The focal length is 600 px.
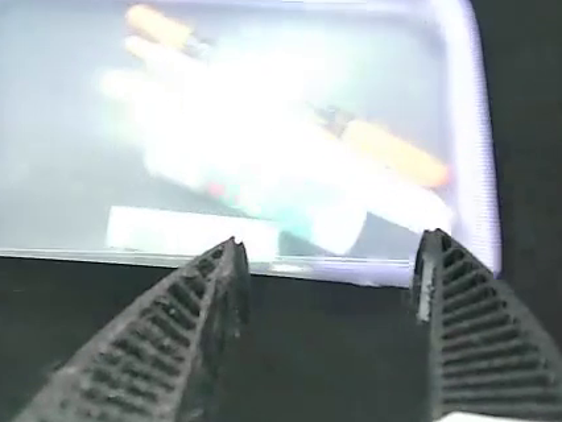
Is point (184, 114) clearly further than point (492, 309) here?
Yes

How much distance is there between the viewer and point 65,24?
0.821ft

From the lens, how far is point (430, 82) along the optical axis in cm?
24.6

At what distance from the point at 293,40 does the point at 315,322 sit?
117 mm

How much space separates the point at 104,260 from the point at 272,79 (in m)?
0.10

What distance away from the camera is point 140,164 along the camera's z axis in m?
0.24

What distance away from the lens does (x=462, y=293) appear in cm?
11.2

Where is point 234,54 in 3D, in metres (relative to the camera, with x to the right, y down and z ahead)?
(-0.020, -0.066, 0.249)

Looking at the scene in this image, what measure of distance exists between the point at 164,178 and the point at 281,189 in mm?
47

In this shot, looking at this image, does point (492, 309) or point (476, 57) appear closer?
point (492, 309)

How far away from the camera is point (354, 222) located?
236 millimetres

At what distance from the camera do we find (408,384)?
0.745 ft

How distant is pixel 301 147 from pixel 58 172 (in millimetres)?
97

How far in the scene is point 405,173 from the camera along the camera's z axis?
0.786 ft

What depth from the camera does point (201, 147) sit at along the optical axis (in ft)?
0.79

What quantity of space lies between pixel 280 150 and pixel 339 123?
27mm

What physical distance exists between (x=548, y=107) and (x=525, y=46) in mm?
28

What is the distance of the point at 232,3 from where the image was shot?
252 mm

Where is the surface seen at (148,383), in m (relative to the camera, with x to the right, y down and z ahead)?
(-0.021, 0.027, 0.096)

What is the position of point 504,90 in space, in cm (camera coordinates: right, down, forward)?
(9.3, -5.0, 24.4)
